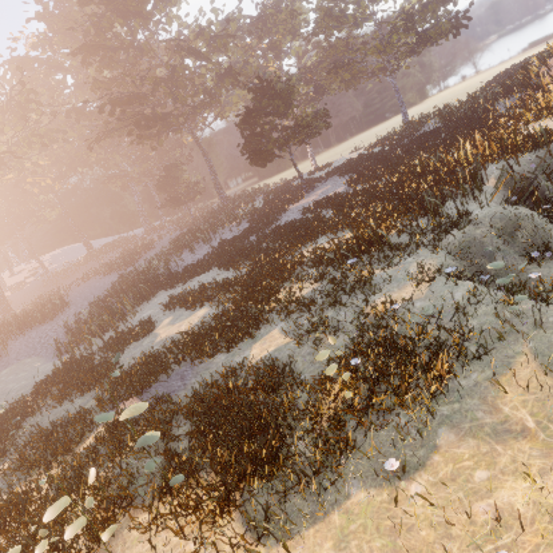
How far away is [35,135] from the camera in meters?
43.1

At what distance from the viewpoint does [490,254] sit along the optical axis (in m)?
12.0

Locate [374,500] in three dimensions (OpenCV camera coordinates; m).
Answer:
(1.31, 3.03, 6.09)

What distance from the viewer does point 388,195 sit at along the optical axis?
63.9ft

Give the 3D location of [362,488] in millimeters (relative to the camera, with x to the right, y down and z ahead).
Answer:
(1162, 2905, 6146)

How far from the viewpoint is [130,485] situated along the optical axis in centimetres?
884

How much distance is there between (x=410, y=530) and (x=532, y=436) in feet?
6.60

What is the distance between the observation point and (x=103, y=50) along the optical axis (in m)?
40.5

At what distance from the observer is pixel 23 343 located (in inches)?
1205

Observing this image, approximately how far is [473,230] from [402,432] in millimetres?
7600

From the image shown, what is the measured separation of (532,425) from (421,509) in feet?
6.15

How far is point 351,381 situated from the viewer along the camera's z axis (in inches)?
333

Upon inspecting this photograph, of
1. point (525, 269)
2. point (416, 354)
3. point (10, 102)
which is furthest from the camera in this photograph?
point (10, 102)

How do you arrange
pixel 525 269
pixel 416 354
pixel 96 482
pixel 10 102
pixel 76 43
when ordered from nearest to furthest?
1. pixel 416 354
2. pixel 96 482
3. pixel 525 269
4. pixel 10 102
5. pixel 76 43

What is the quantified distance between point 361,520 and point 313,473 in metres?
1.16

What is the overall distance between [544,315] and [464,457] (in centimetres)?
329

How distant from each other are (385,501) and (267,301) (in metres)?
9.14

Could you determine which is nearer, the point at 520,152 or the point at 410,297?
the point at 410,297

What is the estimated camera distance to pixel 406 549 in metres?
5.12

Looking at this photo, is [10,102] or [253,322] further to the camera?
[10,102]

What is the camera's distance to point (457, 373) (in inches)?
293

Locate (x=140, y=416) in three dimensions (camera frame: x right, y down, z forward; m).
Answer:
(-3.77, 3.82, 11.76)
